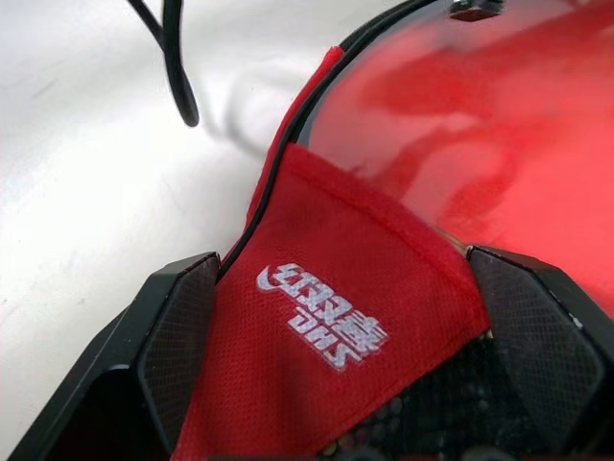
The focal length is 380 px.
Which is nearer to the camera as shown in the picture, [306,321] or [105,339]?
[105,339]

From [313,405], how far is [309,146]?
0.078 metres

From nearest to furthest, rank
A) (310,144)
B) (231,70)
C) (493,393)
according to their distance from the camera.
(493,393) < (310,144) < (231,70)

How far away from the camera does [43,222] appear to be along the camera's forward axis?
0.502 feet

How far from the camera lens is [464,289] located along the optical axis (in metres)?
0.094

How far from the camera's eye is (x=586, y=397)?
0.198ft

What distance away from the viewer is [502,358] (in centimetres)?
8.3

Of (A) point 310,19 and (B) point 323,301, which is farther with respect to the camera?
(A) point 310,19

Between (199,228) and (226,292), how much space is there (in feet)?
0.148

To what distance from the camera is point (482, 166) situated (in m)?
0.114

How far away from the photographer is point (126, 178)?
0.518 ft

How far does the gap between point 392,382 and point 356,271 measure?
1.12 inches

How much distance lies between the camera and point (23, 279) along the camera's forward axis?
0.458 ft

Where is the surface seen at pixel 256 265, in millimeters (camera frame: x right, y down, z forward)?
(-13, 9, 103)

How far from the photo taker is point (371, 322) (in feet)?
0.297

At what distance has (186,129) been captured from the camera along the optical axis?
6.53 inches

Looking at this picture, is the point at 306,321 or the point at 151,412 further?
the point at 306,321

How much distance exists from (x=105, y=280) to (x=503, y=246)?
0.429ft

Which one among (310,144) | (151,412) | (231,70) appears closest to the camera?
(151,412)

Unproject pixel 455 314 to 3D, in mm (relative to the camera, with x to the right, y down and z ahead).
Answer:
(37, 20, 91)

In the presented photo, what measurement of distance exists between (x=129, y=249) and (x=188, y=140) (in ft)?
0.177

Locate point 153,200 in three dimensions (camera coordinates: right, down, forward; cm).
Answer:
(-6.0, -1.2, 14.9)

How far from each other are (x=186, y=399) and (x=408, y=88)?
0.114 metres
